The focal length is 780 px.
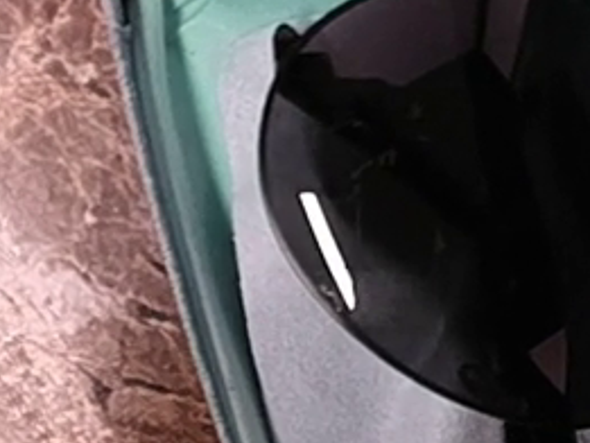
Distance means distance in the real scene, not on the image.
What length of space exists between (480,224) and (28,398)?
7.3 cm

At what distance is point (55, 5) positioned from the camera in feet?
0.347

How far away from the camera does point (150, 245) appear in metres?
0.112

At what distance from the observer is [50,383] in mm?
113

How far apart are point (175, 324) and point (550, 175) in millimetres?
58

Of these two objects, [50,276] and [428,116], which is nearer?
[428,116]

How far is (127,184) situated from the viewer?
0.110 meters

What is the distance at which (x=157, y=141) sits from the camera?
3.82 inches

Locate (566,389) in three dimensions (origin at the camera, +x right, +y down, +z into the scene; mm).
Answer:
(33, 21, 91)

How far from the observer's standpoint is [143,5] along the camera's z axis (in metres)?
0.096

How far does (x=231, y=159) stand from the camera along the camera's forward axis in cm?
10.4

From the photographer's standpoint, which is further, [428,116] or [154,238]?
[154,238]

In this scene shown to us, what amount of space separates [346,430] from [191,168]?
0.042 metres

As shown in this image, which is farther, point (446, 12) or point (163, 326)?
point (163, 326)

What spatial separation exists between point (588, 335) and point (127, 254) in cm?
6.5

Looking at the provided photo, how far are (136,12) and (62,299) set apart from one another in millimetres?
43

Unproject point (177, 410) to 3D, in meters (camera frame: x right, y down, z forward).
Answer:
(-0.018, 0.029, 0.115)

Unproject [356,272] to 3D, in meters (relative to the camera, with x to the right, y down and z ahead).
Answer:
(0.007, 0.006, 0.091)

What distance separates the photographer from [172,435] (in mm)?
116

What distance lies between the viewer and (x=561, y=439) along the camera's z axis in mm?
99
